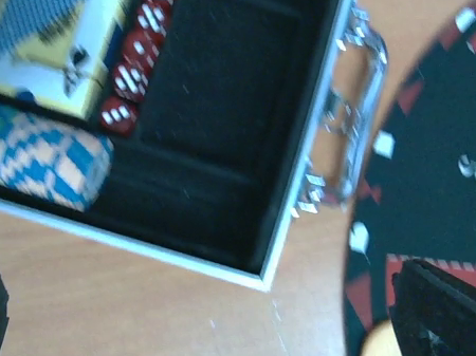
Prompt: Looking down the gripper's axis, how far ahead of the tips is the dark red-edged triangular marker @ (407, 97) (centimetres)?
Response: around 17 cm

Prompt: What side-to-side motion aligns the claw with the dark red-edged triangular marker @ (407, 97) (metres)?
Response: right 0.13 m

